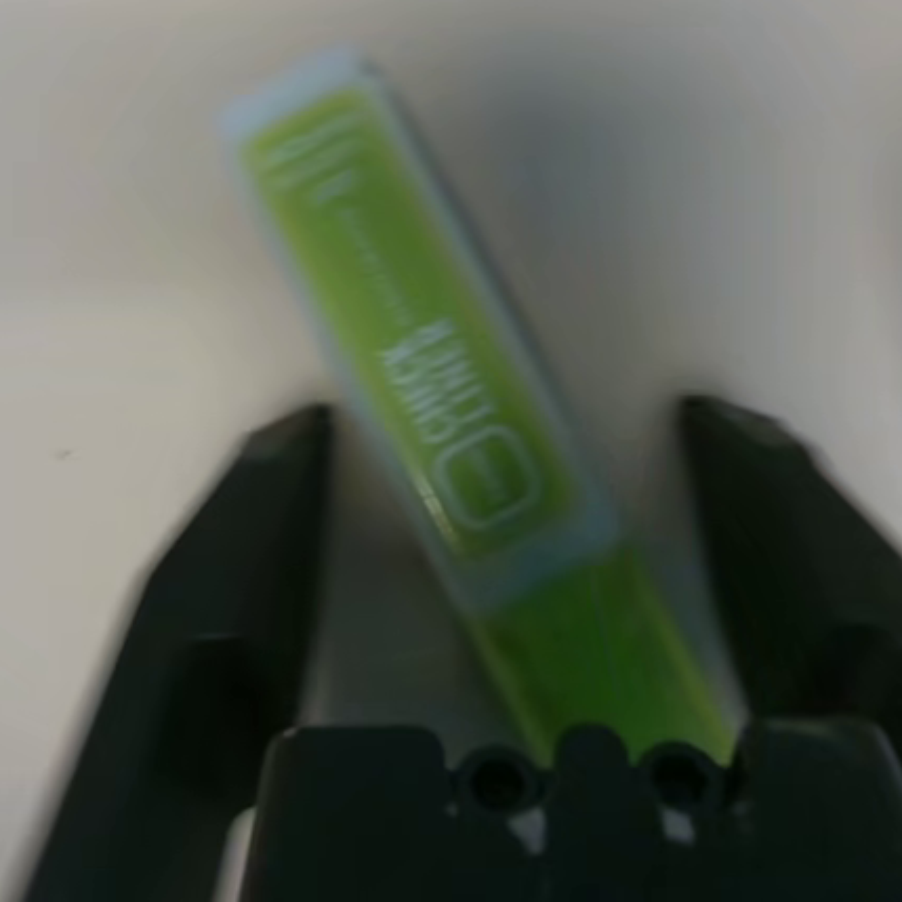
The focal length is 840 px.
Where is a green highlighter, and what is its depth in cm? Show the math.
Pixel: (539, 564)
Edge pixels: (390, 474), (552, 389)
Size in the image = √((552 − 390)² + (474 − 389)²) = 183 px
True size ≈ 2.5 cm
Distance = focal length × true size ÷ size in the image = 840 × 2.5 ÷ 183 = 11.5 cm
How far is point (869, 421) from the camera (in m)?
0.118
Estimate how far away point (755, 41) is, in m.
0.120
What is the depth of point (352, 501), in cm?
12.1
